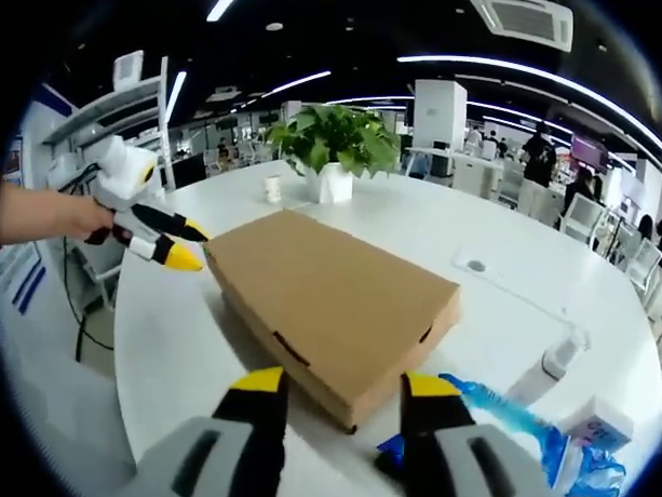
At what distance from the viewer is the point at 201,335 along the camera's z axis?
0.258 meters

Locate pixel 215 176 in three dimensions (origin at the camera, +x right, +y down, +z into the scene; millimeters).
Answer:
(-793, -503, 1364)

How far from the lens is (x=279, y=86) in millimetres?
5090

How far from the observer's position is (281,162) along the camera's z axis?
1561 millimetres

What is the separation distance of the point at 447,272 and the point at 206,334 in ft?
1.296

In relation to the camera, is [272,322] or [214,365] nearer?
[272,322]

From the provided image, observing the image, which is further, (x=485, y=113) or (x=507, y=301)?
(x=485, y=113)

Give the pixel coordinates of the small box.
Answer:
[599,431]

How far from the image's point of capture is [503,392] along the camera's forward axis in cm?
15.9

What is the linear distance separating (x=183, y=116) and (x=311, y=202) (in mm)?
6945

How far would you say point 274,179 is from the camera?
69.0 cm

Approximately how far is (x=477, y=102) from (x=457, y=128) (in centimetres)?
154.6

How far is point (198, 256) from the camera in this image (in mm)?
443

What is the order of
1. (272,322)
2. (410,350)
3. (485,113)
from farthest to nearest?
(485,113), (272,322), (410,350)

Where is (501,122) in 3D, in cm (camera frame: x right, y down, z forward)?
(466.3, -369.8, 430.7)

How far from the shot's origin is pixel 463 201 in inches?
28.79

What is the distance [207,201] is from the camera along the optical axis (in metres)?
0.825

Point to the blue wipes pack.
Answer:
(518,426)

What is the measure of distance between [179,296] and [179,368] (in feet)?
0.507
